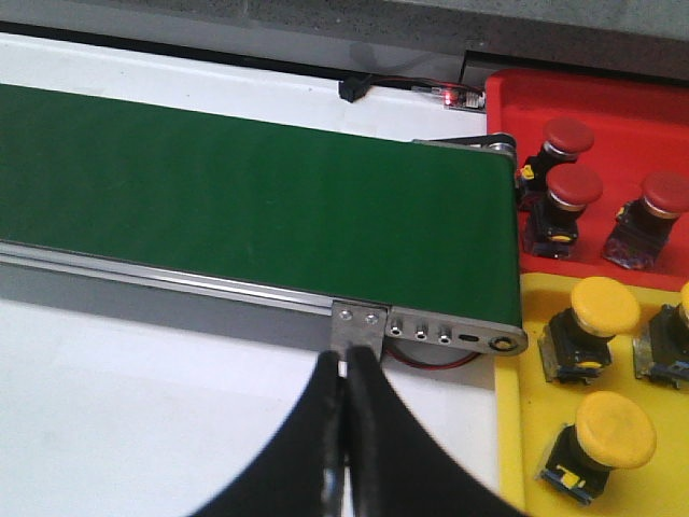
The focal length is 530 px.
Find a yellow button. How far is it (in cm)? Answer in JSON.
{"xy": [616, 433], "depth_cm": 25.6}
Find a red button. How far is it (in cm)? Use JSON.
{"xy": [571, 135], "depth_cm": 40.1}
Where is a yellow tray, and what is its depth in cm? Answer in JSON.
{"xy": [534, 406], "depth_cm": 34.1}
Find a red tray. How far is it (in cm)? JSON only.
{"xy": [637, 121], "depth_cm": 53.1}
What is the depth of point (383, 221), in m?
0.349
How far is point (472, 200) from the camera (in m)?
0.363
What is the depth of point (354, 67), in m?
0.565
